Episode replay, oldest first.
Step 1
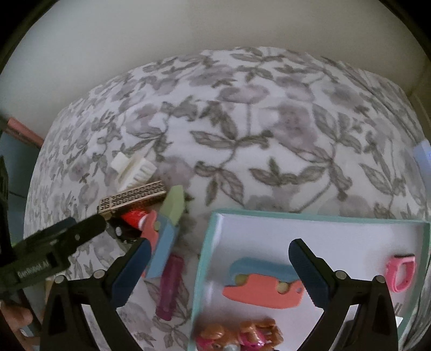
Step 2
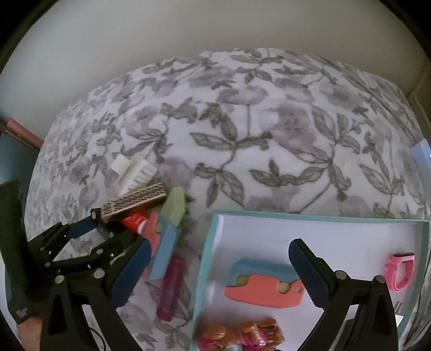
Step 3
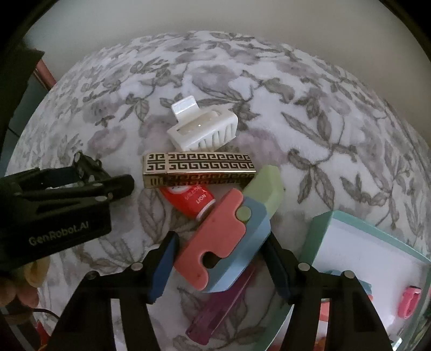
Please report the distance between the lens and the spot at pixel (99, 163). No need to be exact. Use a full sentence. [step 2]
Along the camera's viewing axis, the spot at pixel (99, 163) is 9 inches out.

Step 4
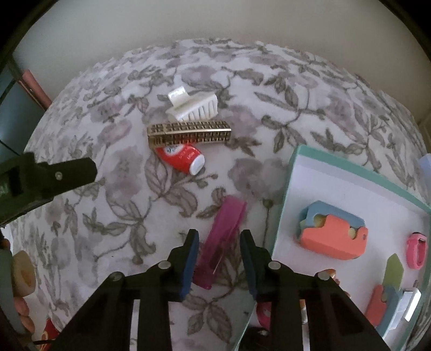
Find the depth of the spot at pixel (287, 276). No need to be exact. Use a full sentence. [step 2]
The spot at pixel (287, 276) lies at roughly 5 inches from the camera.

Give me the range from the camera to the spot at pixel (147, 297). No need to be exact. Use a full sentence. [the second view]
The spot at pixel (147, 297) lies at roughly 6 inches from the camera.

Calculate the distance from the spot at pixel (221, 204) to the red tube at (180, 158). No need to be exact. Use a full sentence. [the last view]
The direct distance between the spot at pixel (221, 204) and the red tube at (180, 158) works out to 2 inches.

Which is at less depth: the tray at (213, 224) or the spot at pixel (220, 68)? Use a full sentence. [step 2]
Looking at the tray at (213, 224) and the spot at pixel (220, 68), what sits nearer the lens is the tray at (213, 224).

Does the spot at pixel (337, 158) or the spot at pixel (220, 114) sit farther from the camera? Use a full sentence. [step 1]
For the spot at pixel (337, 158) versus the spot at pixel (220, 114), the deeper object is the spot at pixel (220, 114).

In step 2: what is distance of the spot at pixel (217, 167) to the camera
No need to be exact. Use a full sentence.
The spot at pixel (217, 167) is at a depth of 7 inches.

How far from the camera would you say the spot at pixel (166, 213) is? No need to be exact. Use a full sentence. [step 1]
Measured from the camera, the spot at pixel (166, 213) is 6 inches away.

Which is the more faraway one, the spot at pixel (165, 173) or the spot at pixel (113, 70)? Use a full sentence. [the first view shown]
Looking at the spot at pixel (165, 173) and the spot at pixel (113, 70), the one further back is the spot at pixel (113, 70).

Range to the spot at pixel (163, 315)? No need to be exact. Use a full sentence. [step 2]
The camera depth at the spot at pixel (163, 315) is 5 inches.

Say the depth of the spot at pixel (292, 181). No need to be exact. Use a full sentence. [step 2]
The range from the camera to the spot at pixel (292, 181) is 6 inches.

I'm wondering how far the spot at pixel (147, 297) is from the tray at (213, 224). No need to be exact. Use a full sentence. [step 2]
The distance separating the tray at (213, 224) and the spot at pixel (147, 297) is roughly 5 inches.

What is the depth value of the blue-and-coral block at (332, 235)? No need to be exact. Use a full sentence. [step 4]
Measured from the camera, the blue-and-coral block at (332, 235) is 4 inches away.

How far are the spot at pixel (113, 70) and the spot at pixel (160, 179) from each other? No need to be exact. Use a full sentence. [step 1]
distance from the spot at pixel (113, 70) to the spot at pixel (160, 179) is roughly 17 inches

